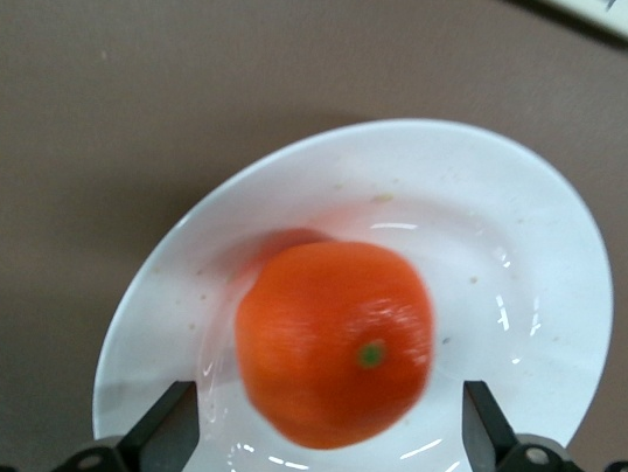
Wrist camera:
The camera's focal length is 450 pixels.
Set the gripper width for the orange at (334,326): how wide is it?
Around 0.068 m, I'd say.
